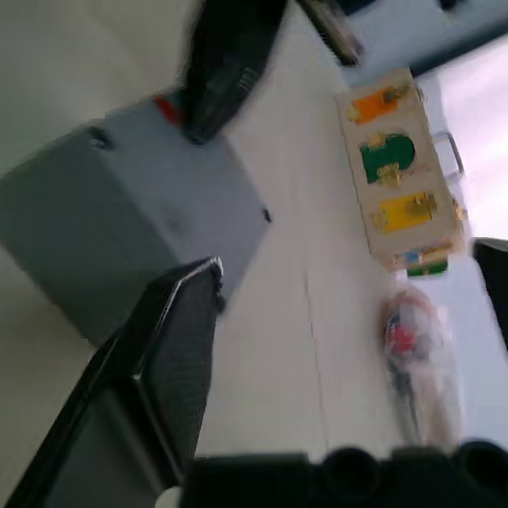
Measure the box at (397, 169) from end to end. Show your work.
True size ≈ 27.2 cm
Opposite edges: (373, 84), (424, 264)
Apparent size = √((424 - 373)² + (264 - 84)²) = 187 px
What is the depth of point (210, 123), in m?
0.152
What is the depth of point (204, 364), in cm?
8.8
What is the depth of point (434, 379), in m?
0.499
